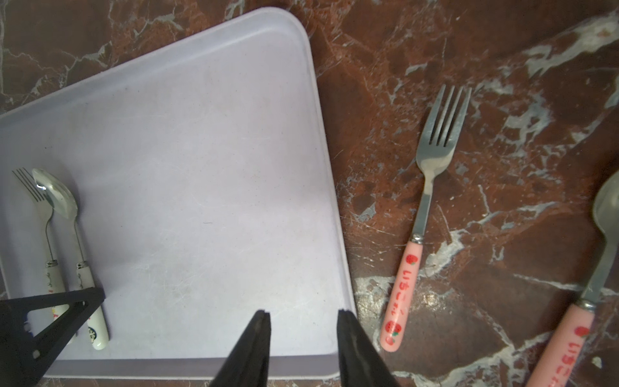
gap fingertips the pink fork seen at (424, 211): 11.2 cm
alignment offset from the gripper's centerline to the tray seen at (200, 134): left 9.3 cm / up 4.6 cm
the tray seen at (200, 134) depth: 19.2 cm
